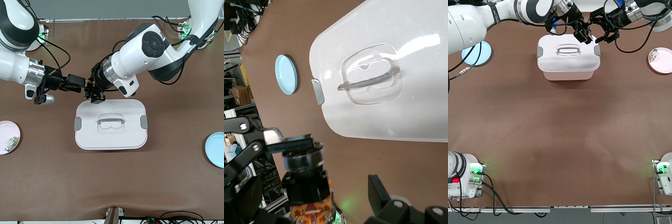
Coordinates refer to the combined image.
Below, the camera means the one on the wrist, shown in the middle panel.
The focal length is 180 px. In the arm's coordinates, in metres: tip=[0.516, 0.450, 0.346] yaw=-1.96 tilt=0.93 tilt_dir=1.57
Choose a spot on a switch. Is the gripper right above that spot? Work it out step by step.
Switch: pixel (307, 184)
Spot straight below the gripper: (417, 116)
Gap right in the image ≈ -0.015 m
Gap up in the image ≈ -0.020 m
Image right, in the arm's axes = (cos(yaw), sin(yaw)) = (cos(-1.96), sin(-1.96)) = (-0.379, -0.925)
Image up, in the arm's axes = (-sin(yaw), cos(yaw)) = (0.925, -0.379)
Move = gap right × image right + gap up × image up = -0.015 × (-0.379, -0.925) + (-0.020) × (0.925, -0.379) = (-0.013, 0.021) m
Target = tip + move = (0.516, 0.450) + (-0.013, 0.021) = (0.503, 0.471) m
Length of the move = √((-0.013)² + 0.021²) = 0.025 m
Lined up (within 0.02 m)? 0.025 ≥ 0.02, so no
